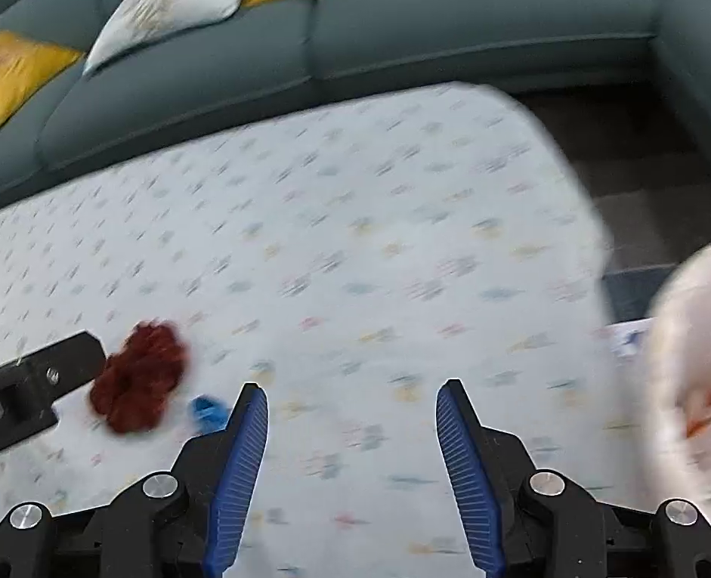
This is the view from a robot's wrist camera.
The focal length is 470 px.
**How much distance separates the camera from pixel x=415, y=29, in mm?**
735 millimetres

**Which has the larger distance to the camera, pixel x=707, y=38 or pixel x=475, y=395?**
pixel x=707, y=38

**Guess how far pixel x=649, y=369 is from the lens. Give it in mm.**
215 millimetres

